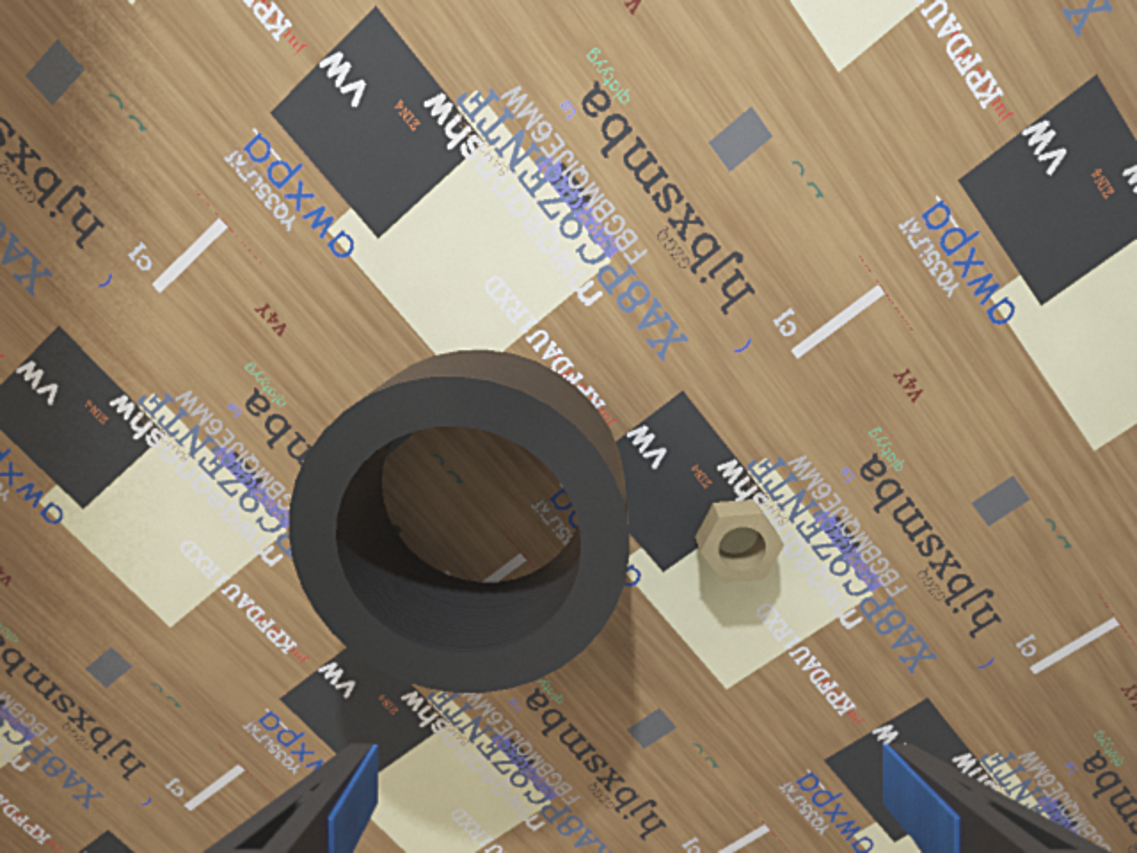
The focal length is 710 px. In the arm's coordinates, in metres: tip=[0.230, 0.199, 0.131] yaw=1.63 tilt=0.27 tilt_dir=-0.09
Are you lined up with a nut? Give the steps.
Nut: pixel (745, 560)
Where the gripper would land: (617, 541)
Gap right in the image ≈ 0.048 m
Gap up in the image ≈ -0.026 m
Image right, in the arm's axes = (cos(yaw), sin(yaw)) = (cos(1.63), sin(1.63)) = (-0.059, 0.998)
Image up, in the arm's axes = (-sin(yaw), cos(yaw)) = (-0.998, -0.059)
Move = gap right × image right + gap up × image up = 0.048 × (-0.059, 0.998) + (-0.026) × (-0.998, -0.059) = (0.023, 0.049) m
Goal = tip + move = (0.230, 0.199) + (0.023, 0.049) = (0.253, 0.248) m
Length of the move = √(0.023² + 0.049²) = 0.054 m
Lined up (within 0.02 m)? 0.054 ≥ 0.02, so no
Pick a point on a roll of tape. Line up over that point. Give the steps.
Roll of tape: pixel (425, 601)
Where the gripper would land: (617, 541)
Gap right in the image ≈ -0.067 m
Gap up in the image ≈ -0.035 m
Image right, in the arm's axes = (cos(yaw), sin(yaw)) = (cos(1.63), sin(1.63)) = (-0.059, 0.998)
Image up, in the arm's axes = (-sin(yaw), cos(yaw)) = (-0.998, -0.059)
Move = gap right × image right + gap up × image up = -0.067 × (-0.059, 0.998) + (-0.035) × (-0.998, -0.059) = (0.039, -0.065) m
Goal = tip + move = (0.230, 0.199) + (0.039, -0.065) = (0.269, 0.134) m
Length of the move = √(0.039² + (-0.065)²) = 0.076 m
Lined up already (within 0.02 m)? 0.076 ≥ 0.02, so no
